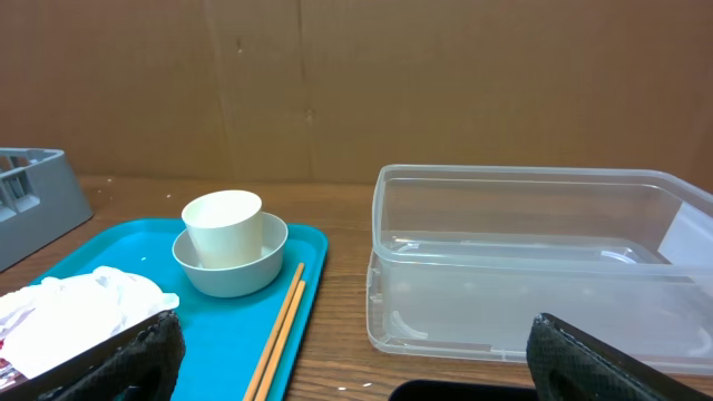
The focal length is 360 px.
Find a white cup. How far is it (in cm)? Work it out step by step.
Location: (221, 216)
Edge pixels: (188, 231), (260, 227)
Size in pixels = √((260 − 188)² + (231 − 227)²) = 72 px
Actual size ≈ 6.6 cm
Distance = focal length × actual size / size in pixels = 360 × 6.6 / 72 = 33.0 cm
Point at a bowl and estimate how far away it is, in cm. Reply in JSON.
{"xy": [238, 280], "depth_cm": 35.0}
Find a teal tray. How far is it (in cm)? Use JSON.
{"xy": [226, 324], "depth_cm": 34.1}
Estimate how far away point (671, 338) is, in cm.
28.8
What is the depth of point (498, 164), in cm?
59.3
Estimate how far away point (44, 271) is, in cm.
42.6
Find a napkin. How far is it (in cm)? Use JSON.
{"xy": [65, 313], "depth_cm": 30.0}
